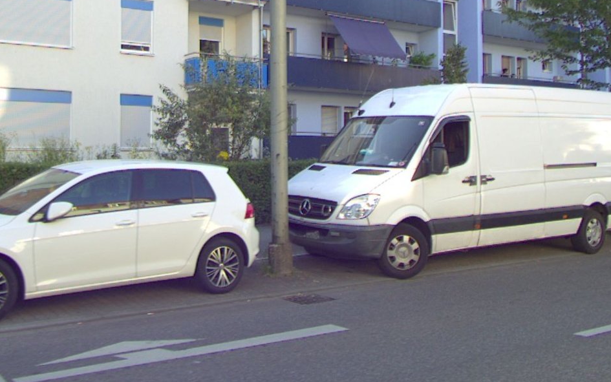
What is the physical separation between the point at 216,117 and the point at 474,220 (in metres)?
6.94

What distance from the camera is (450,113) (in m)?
9.21

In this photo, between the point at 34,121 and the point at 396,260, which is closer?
the point at 396,260

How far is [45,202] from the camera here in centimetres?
592

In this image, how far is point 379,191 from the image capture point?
8.44 meters

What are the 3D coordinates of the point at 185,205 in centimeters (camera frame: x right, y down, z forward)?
(-134, 17, 700)

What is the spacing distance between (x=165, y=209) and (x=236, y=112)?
6658 millimetres

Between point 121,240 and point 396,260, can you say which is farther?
point 396,260

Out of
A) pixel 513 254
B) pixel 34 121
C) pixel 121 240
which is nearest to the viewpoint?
pixel 121 240

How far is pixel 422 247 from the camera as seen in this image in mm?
8832

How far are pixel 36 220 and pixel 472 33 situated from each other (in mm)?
26197

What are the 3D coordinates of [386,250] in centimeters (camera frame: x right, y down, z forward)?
(102, 73, 865)

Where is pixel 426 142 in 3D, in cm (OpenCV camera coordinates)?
(178, -72, 1007)

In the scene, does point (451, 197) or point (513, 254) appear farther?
point (513, 254)

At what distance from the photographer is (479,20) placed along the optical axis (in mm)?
29209

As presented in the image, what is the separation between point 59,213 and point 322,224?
3.75 m

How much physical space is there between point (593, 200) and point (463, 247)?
2.59 metres

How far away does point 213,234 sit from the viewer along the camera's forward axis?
7.24 m

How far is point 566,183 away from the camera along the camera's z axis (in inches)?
433

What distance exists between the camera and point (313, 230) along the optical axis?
8701mm

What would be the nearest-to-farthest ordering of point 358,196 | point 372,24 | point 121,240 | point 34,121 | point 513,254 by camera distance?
point 121,240 → point 358,196 → point 513,254 → point 34,121 → point 372,24

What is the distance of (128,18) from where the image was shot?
1864 cm

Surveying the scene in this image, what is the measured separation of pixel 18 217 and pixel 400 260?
4.94 meters
